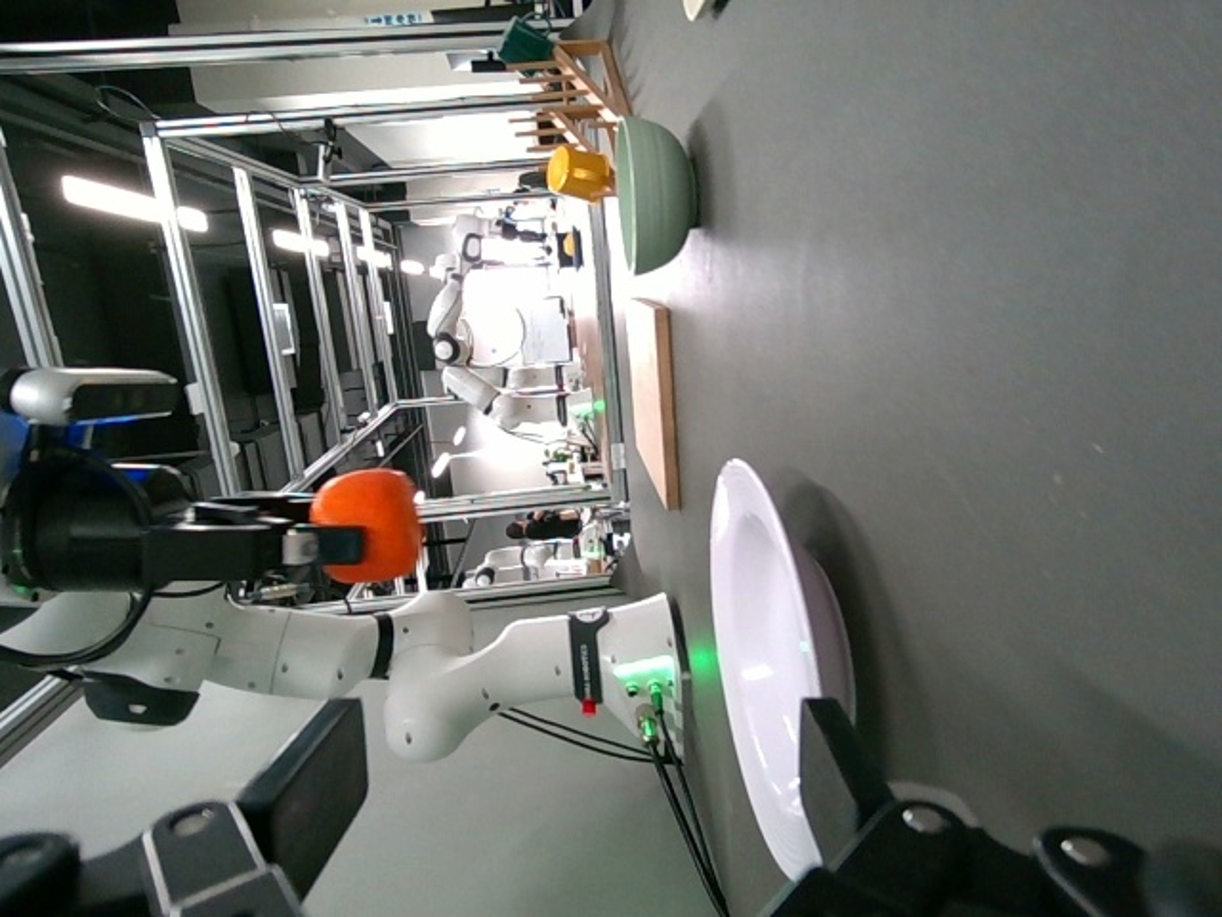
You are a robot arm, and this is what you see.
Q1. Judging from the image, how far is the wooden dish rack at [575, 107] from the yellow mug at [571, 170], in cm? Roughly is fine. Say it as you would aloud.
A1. fifteen centimetres

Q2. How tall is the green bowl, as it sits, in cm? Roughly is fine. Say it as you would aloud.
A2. five centimetres

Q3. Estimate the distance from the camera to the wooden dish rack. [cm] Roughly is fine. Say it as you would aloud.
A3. one hundred eleven centimetres

